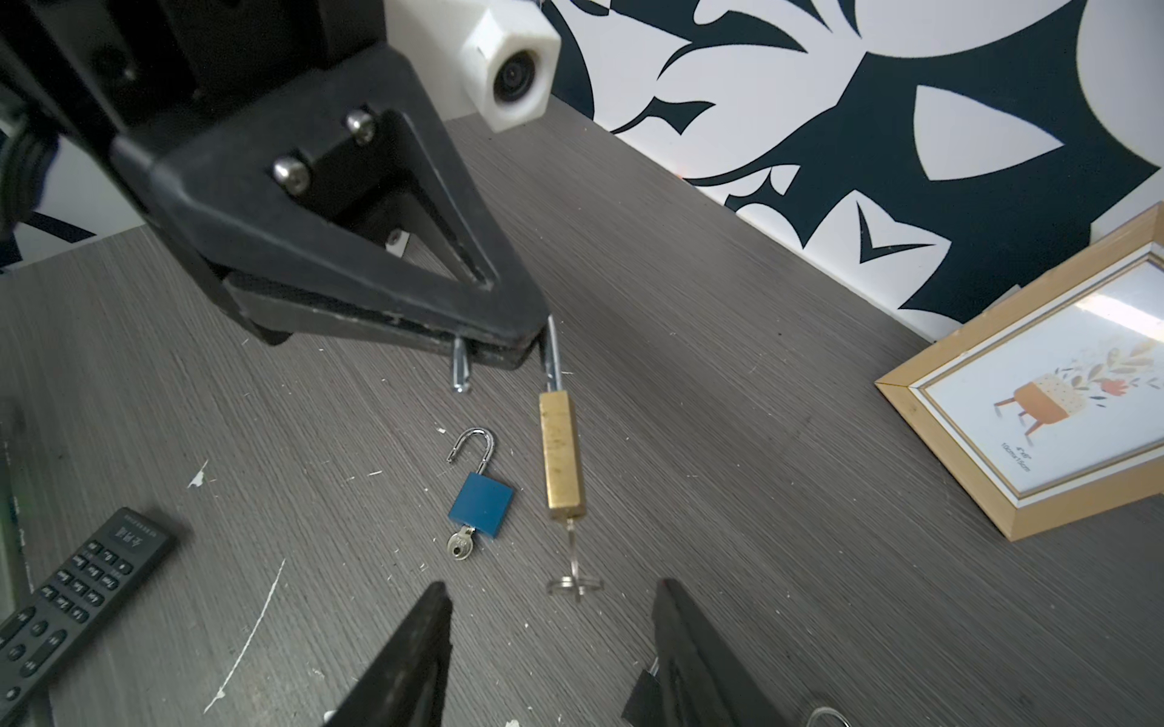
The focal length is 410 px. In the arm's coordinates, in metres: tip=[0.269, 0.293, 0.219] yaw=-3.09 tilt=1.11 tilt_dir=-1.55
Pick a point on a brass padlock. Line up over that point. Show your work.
Brass padlock: pixel (562, 450)
Spot straight below the gripper: (537, 662)
Gap right in the image ≈ 0.002 m
Gap up in the image ≈ 0.027 m
Image right, in the arm's axes = (cos(yaw), sin(yaw)) = (cos(-3.09), sin(-3.09)) = (-0.999, -0.052)
Image up, in the arm's axes = (-sin(yaw), cos(yaw)) = (0.052, -0.999)
Move = gap right * image right + gap up * image up = 0.002 * (-0.999, -0.052) + 0.027 * (0.052, -0.999) = (-0.001, -0.027) m
Goal = tip + move = (0.269, 0.293) + (-0.001, -0.027) = (0.268, 0.266) m
Distance to move = sqrt((-0.001)^2 + (-0.027)^2) = 0.027 m
Already lined up (within 0.02 m)? 0.027 >= 0.02, so no
